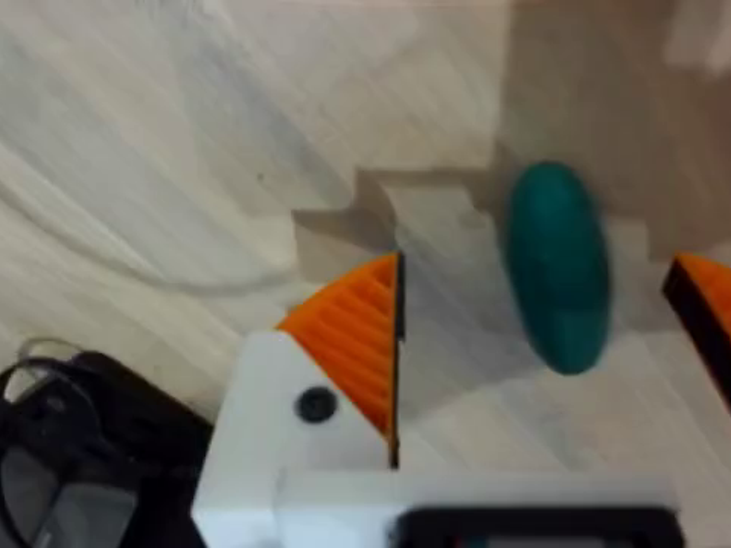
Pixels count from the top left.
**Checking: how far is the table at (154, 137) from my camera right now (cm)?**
18.7 cm

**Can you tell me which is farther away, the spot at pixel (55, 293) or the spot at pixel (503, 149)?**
The spot at pixel (55, 293)

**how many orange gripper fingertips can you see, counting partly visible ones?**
There are two.

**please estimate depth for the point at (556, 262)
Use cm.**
17.1 cm

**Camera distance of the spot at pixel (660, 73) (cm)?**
15.8 cm

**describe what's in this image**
A gripper with white and orange fingers is open around a teal, elongated oval object on a pale wood-look surface, with some black equipment at the lower left.

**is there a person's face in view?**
No, there's no face in view.

